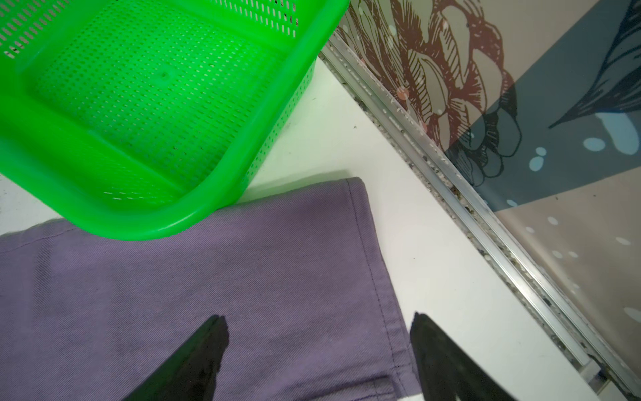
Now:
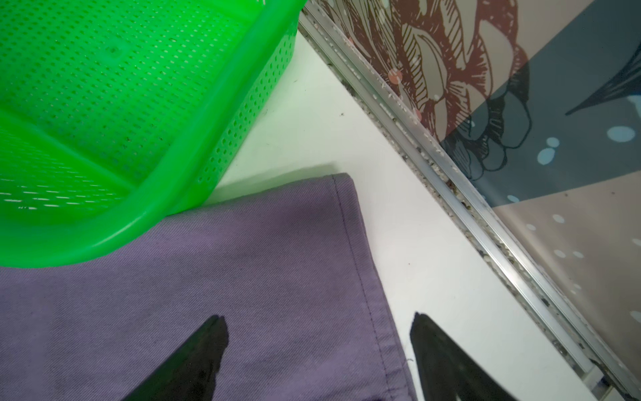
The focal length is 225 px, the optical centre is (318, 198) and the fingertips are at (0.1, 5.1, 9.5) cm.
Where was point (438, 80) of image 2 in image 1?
[440, 96]
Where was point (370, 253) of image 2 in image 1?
[379, 246]
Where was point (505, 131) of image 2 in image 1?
[501, 141]
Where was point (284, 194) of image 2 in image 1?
[305, 194]
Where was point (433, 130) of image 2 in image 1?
[438, 140]
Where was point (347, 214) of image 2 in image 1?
[359, 212]
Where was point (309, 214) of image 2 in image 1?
[326, 212]
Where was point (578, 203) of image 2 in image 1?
[568, 206]
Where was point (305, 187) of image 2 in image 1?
[323, 189]
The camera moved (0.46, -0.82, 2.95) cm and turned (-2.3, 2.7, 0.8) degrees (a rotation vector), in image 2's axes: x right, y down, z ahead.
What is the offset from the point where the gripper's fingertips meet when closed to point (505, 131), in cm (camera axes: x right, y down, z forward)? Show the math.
Same point in image 1: (501, 141)
Lens distortion: small
Without the rotation = (501, 141) rotated by (2.3, -2.7, -0.8) degrees = (485, 131)
Disparity in x = 485 - 505 = -20 px
Pixels from centre = 485 - 318 = 167 px
Depth = (focal length * move right - pixels from centre * move ahead) / disparity = (225 * 0.46 - 167 * 2.95) / (-20) = (103.5 - 492.65) / (-20) = -389.15 / (-20) = 19.5 cm
Right of the camera ≈ 16.4 cm
Down from the camera ≈ -5.4 cm
From the fingertips = (right, down, depth) - fingertips = (16.4, -5.4, 19.5) - (0.1, 5.1, 9.5) = (16.3, -10.5, 10.0) cm
Would closing now pinch that exact spot? no
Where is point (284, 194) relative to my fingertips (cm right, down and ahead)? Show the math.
Same point in image 1: (305, 194)
Lens distortion: small
Without the rotation = (305, 194) rotated by (2.3, -2.7, -0.8) degrees = (294, 185)
Disparity in x = 294 - 284 = 10 px
Pixels from centre = 294 - 318 = -24 px
Depth = (focal length * move right - pixels from centre * move ahead) / disparity = (225 * 0.46 - (-24) * 2.95) / 10 = (103.5 - (-70.8)) / 10 = 174.3 / 10 = 17.4 cm
Right of the camera = (x - centre x) * depth / focal length = (284 - 318) * 17.4 / 225 = -2.6 cm
Down from the camera = (y - centre y) * depth / focal length = (194 - 198) * 17.4 / 225 = -0.3 cm
From the fingertips = (right, down, depth) - fingertips = (-2.6, -0.3, 17.4) - (0.1, 5.1, 9.5) = (-2.7, -5.4, 7.9) cm
Would closing now pinch that exact spot? no
